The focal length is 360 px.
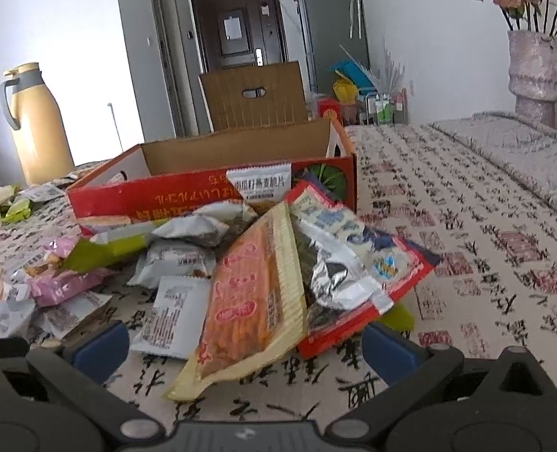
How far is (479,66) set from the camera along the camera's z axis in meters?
1.027

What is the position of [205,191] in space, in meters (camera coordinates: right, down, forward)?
(-0.073, -0.035, 0.357)

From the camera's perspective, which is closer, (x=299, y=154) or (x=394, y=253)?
(x=394, y=253)

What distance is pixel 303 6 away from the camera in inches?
106.80

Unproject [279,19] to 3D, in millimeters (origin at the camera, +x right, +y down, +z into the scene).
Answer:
(69, -2789, 4261)

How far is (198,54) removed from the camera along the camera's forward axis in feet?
14.420

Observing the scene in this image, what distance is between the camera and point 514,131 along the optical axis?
605mm

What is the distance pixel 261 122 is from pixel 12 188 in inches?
36.90

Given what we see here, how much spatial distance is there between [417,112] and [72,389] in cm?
207.0

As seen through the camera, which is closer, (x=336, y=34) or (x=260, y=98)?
(x=260, y=98)

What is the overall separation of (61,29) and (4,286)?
3201 millimetres

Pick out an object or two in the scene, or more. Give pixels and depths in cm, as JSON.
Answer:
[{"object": "patterned cloth", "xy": [511, 277], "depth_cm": 24.5}]

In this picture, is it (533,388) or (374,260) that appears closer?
(533,388)

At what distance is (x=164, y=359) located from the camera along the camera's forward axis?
216 millimetres

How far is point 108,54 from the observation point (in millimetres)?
2488

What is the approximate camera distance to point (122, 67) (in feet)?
8.357

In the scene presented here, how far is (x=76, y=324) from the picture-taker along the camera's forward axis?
237 millimetres

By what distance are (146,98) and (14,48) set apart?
1489 millimetres
